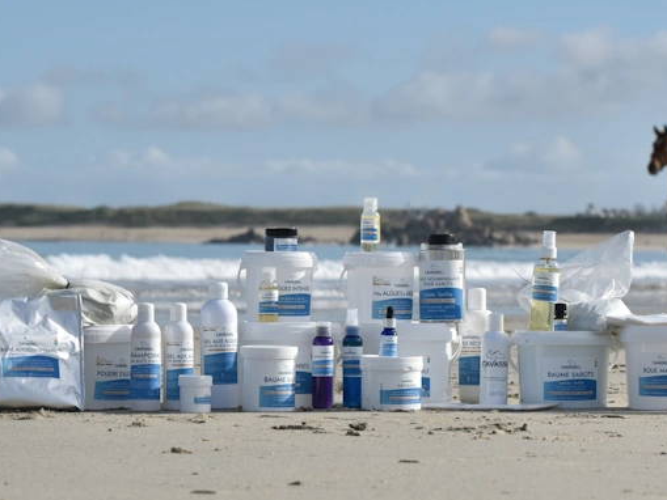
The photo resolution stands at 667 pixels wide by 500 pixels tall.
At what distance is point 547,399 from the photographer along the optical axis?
20.7 ft

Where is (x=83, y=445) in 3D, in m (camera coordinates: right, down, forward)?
(-0.86, 0.68, 5.14)

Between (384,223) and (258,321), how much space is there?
6111 centimetres

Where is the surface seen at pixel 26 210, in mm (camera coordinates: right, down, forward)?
(-15321, -1989, 75026)

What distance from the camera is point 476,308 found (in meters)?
6.46

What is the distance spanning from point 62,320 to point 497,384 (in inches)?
72.8

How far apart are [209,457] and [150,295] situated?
14177 mm

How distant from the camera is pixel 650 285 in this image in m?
22.5

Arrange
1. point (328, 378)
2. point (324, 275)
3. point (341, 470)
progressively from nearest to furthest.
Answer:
point (341, 470)
point (328, 378)
point (324, 275)

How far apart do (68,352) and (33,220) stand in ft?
220

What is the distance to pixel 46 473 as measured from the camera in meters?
4.52

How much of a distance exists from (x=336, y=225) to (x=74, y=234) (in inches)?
740

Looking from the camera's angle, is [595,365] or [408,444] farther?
[595,365]

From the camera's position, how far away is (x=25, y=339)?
6126 millimetres

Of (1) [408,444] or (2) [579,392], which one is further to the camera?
(2) [579,392]

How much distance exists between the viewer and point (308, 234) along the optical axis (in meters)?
69.7

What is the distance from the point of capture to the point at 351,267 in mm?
6399

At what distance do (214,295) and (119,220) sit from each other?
68821 millimetres

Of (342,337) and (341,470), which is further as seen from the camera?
(342,337)

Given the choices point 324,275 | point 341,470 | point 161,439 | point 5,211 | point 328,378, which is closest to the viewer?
point 341,470

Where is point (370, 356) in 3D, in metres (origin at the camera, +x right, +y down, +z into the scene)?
(0.16, 0.45, 6.21)

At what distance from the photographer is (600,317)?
246 inches

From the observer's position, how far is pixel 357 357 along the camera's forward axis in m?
6.19
